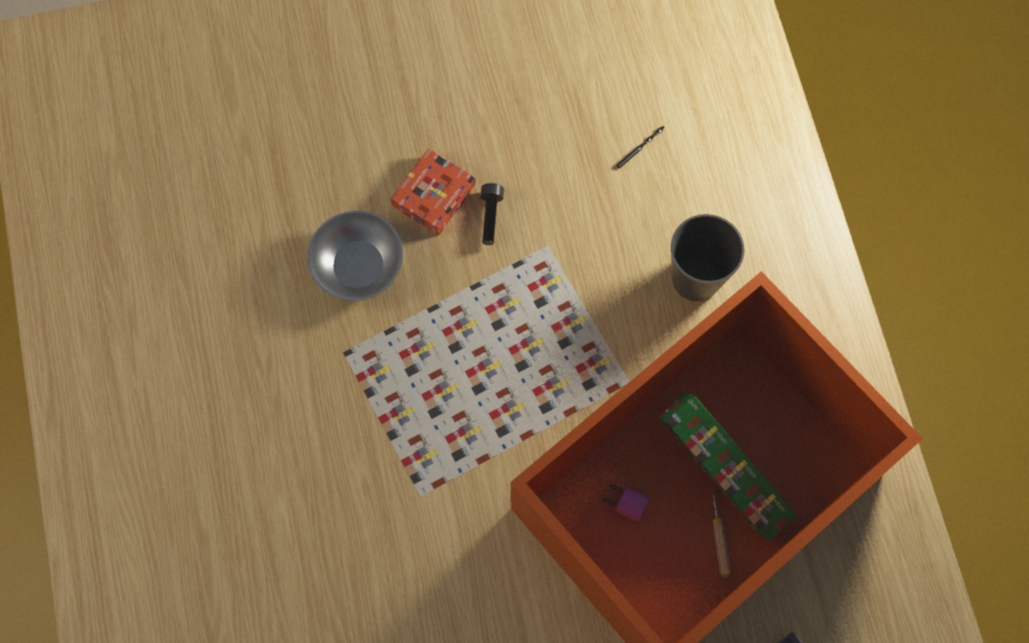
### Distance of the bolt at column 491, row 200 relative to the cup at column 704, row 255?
Approximately 0.9 feet.

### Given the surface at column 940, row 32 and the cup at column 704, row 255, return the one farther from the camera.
The surface at column 940, row 32.

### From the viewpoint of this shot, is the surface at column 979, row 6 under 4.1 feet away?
No.

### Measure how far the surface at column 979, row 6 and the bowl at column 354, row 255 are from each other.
Approximately 5.8 feet.

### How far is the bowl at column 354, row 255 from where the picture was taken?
Approximately 5.8 feet.

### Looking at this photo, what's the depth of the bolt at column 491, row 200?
Approximately 5.8 feet.

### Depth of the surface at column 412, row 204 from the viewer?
Approximately 5.7 feet.

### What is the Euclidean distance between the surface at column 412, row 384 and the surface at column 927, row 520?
Approximately 2.1 feet.

